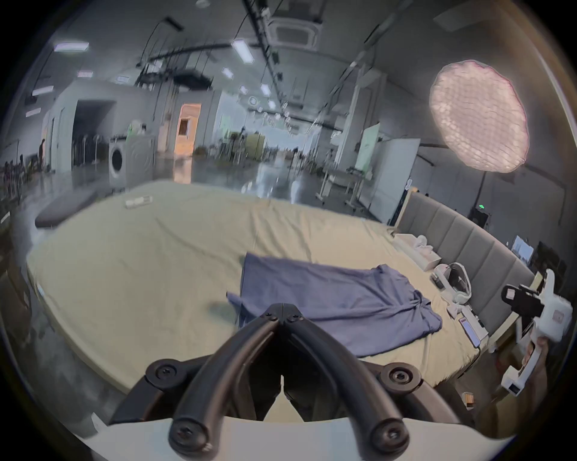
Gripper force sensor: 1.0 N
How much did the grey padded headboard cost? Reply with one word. Unknown
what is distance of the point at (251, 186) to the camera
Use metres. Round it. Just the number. 3.3
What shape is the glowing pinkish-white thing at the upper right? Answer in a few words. Round, roughly a circle.
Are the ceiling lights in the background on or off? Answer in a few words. They are on.
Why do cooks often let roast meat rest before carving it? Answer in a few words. So it keeps its juices.
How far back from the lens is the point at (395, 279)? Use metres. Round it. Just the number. 0.5
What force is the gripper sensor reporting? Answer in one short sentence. The gripper force sensor reports 1.0 N.
